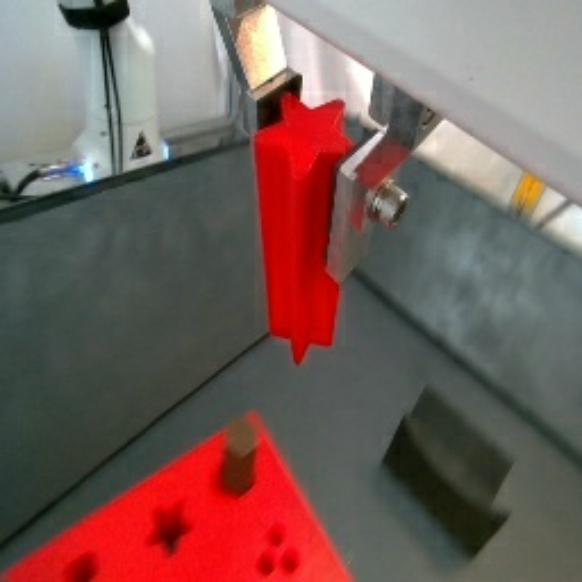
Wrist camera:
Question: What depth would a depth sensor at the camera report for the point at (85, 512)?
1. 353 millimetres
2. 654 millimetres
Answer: 1.

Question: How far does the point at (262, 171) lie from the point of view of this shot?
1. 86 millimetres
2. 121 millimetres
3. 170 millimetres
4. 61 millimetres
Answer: 2.

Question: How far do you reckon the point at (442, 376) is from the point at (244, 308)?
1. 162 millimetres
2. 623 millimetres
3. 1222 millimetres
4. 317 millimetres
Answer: 4.

